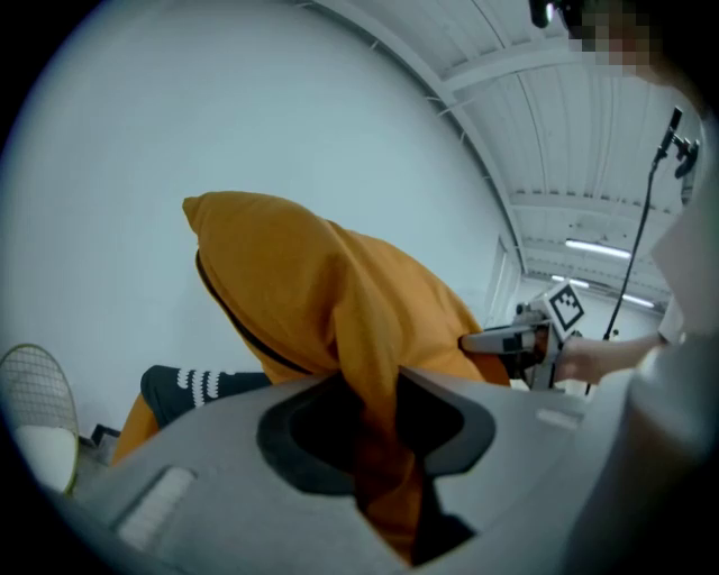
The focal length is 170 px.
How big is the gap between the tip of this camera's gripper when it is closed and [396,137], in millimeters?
1204

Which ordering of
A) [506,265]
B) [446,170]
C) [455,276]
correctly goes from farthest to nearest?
[506,265] → [455,276] → [446,170]

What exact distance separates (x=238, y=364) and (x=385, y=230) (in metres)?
1.022

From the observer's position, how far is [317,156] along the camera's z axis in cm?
63.1

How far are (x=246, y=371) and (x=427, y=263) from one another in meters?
1.294

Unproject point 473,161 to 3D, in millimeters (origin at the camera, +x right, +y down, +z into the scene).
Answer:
(1152, -1339, 1373)

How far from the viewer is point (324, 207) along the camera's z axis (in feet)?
2.334

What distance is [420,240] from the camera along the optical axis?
3.642ft

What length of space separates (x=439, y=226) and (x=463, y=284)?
0.773m

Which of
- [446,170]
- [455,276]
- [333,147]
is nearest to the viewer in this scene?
[333,147]

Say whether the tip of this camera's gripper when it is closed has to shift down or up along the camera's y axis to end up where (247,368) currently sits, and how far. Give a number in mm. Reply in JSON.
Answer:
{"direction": "down", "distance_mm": 342}

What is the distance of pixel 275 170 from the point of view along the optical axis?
1.829ft

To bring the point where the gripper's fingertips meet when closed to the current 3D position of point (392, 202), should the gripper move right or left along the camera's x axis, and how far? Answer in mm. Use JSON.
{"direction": "right", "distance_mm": 150}

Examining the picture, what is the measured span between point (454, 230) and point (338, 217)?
42.63 inches

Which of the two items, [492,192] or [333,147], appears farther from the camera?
[492,192]

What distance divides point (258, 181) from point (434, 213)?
1.109 metres

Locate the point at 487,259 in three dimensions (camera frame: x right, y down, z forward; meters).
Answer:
(1.607, -0.350, 1.943)

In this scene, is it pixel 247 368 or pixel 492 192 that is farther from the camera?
pixel 492 192

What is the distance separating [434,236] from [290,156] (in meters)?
1.044

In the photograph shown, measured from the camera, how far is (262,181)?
1.780ft

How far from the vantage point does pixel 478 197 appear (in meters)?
1.515

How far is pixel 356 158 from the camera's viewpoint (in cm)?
73.3

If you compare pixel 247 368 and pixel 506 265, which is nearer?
pixel 247 368

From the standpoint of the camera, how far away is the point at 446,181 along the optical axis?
1.155m

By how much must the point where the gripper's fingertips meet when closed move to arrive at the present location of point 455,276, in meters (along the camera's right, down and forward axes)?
(0.850, -0.145, 1.386)

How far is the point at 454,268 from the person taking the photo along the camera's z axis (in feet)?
4.783

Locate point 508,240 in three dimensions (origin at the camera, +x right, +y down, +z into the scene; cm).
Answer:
(263.5, -84.1, 251.7)
